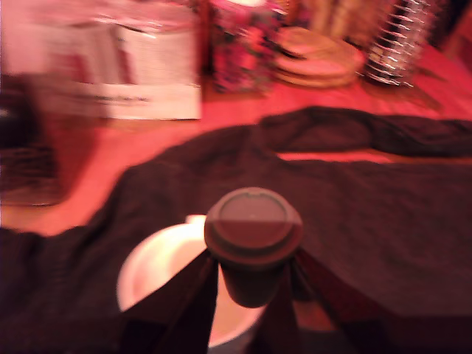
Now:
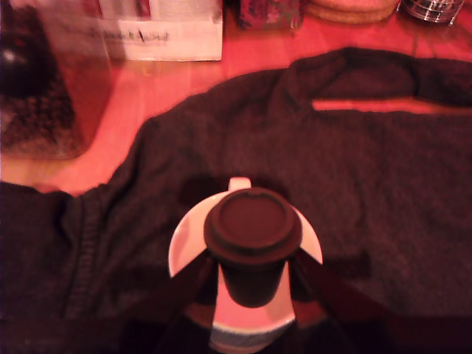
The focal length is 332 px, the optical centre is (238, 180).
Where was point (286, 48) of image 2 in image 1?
[258, 108]
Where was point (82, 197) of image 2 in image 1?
[56, 237]
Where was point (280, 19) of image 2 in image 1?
[253, 84]
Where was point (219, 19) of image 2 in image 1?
[197, 84]
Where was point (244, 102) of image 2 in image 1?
[216, 154]
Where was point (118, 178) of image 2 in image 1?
[93, 221]
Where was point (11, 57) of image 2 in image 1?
[4, 113]
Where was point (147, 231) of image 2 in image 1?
[116, 271]
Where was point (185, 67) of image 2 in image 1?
[165, 125]
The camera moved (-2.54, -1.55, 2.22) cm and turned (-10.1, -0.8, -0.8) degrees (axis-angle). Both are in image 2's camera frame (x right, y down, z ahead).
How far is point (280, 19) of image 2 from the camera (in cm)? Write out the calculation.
Match in image 1: (253, 84)
Lens distortion: small
Without the rotation = (253, 84) rotated by (10.1, 0.8, 0.8) degrees = (261, 17)
Shift in x = 261 - 280 = -19 px
Pixels from centre = 261 - 238 = 23 px
Depth = (focal length * move right - pixels from centre * move ahead) / shift = (332 * (-2.54) - 23 * 2.22) / (-19) = (-843.28 - 51.06) / (-19) = -894.34 / (-19) = 47.1 cm
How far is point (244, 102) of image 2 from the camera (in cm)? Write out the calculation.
Match in image 1: (216, 154)
Lens distortion: small
Without the rotation = (216, 154) rotated by (10.1, 0.8, 0.8) degrees = (221, 93)
Shift in x = 221 - 244 = -23 px
Pixels from centre = 221 - 238 = -17 px
Depth = (focal length * move right - pixels from centre * move ahead) / shift = (332 * (-2.54) - (-17) * 2.22) / (-23) = (-843.28 - (-37.74)) / (-23) = -805.54 / (-23) = 35.0 cm
